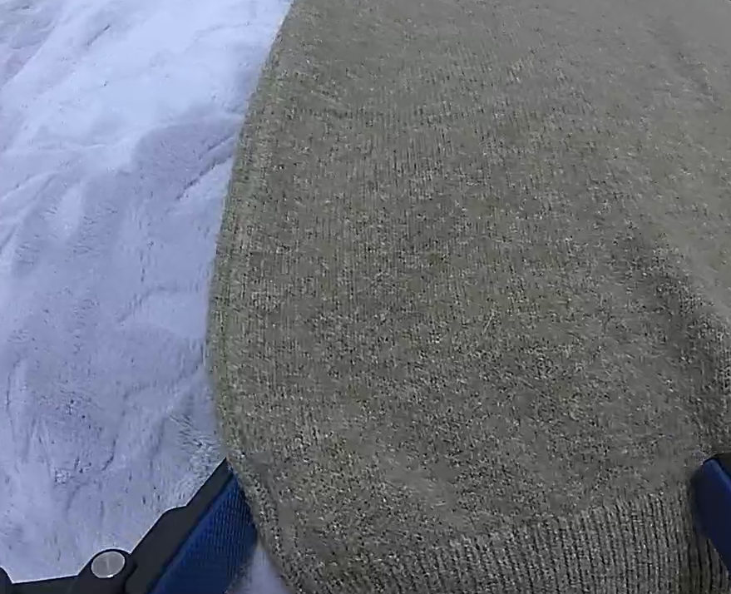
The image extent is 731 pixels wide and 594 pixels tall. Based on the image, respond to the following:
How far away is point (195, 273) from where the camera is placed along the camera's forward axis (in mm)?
118

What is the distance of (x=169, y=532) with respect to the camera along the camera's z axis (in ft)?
0.259

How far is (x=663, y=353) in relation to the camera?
10.0cm

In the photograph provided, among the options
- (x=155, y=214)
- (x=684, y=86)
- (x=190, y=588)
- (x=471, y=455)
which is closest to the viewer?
(x=190, y=588)

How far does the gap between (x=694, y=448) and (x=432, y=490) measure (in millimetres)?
57

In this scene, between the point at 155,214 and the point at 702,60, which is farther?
the point at 702,60

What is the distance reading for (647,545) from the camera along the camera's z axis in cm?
8.1

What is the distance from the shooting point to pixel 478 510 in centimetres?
8.8

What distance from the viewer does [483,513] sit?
0.088 meters

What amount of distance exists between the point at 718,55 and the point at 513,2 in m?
0.095

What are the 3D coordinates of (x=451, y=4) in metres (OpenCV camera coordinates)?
(0.028, -0.115, 0.177)

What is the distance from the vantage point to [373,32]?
16.2 cm

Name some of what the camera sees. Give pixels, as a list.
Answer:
- lilac bed (22, 174)

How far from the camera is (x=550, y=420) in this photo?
3.77 inches

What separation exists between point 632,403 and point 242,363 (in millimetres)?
82

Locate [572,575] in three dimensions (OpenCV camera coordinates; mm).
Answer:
(37, 53, 81)

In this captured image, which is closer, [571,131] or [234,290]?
[234,290]

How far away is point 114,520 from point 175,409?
28 millimetres
